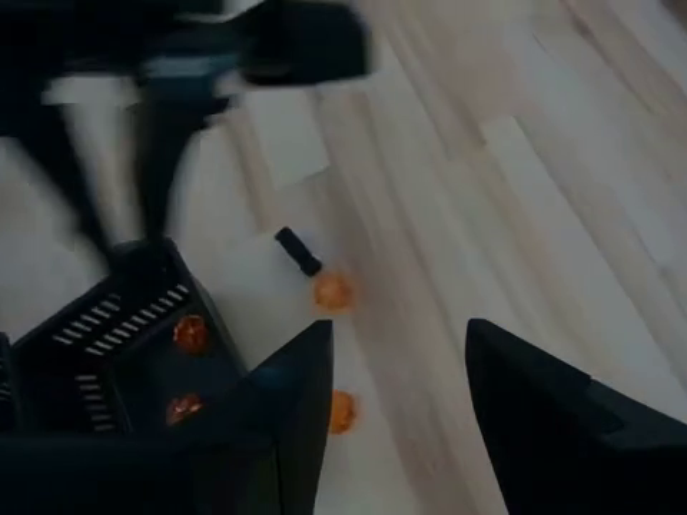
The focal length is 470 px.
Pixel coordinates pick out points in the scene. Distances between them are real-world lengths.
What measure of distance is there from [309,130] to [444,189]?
10.6 cm

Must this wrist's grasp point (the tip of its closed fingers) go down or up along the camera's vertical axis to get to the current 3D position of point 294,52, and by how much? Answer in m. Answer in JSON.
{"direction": "up", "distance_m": 0.089}

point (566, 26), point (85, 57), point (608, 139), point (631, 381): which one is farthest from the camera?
point (566, 26)

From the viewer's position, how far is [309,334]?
9.6 centimetres

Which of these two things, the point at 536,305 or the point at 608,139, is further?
the point at 608,139

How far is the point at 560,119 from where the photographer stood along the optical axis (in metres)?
0.29

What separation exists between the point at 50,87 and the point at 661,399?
28.6cm

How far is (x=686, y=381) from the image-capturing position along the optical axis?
0.22 metres

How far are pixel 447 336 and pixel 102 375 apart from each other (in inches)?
8.49

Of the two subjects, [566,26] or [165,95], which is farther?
[566,26]

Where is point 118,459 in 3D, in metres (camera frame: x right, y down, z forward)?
(-0.017, 0.016, 0.036)

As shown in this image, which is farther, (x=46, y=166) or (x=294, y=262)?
(x=294, y=262)

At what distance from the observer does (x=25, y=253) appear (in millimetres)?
352

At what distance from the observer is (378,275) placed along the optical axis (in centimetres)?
28.1

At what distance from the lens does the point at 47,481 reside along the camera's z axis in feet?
0.12

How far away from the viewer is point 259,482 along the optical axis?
5.4 centimetres

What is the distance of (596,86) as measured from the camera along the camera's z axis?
28.9cm

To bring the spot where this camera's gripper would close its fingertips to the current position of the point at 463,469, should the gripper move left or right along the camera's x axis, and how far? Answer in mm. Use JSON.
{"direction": "right", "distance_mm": 48}

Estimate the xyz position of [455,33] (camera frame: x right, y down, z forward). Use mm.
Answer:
(80, -159, 328)

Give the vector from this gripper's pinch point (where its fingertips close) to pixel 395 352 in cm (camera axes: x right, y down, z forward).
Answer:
(1.7, 3.4, 15.4)

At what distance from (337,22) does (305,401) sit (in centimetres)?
13.8

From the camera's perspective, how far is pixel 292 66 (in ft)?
0.53

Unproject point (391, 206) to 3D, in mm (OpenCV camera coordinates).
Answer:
(31, -32, 294)

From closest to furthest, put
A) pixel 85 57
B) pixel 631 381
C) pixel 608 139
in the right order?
pixel 85 57 < pixel 631 381 < pixel 608 139

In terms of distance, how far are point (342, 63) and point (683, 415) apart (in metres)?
0.23

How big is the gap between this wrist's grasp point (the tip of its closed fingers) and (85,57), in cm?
13.1

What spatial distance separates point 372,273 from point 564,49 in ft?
0.65
